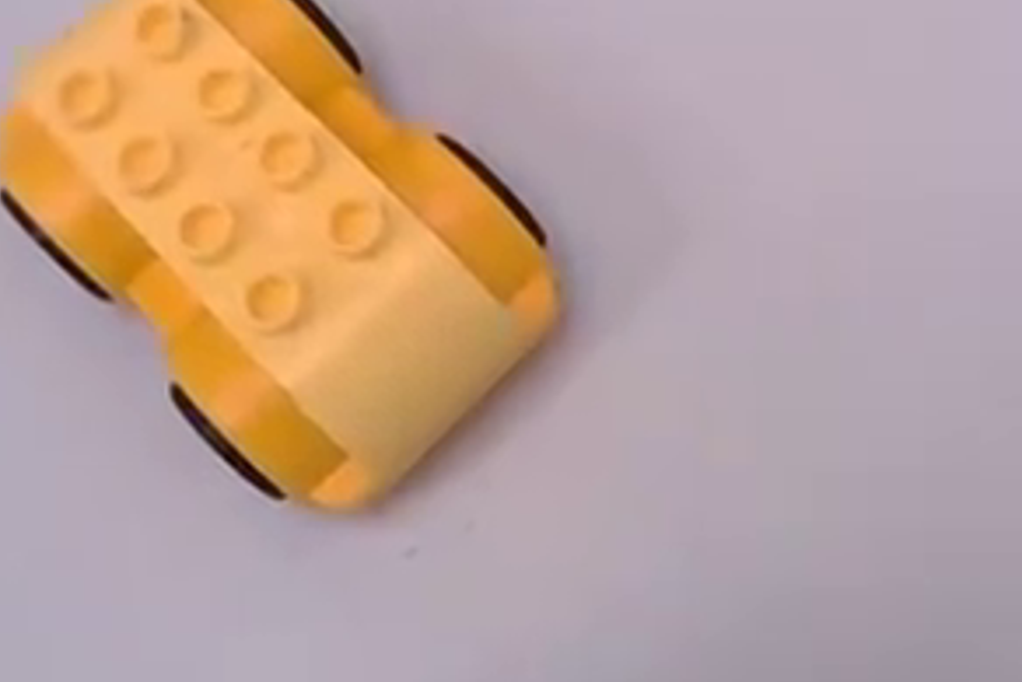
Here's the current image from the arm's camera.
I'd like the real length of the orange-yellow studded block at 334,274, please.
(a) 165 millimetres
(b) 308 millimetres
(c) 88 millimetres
(c)
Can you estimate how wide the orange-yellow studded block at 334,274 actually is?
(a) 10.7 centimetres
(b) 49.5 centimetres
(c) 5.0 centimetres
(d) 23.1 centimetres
(c)
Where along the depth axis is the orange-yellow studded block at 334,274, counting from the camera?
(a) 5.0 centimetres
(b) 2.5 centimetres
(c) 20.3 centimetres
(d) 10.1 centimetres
(c)
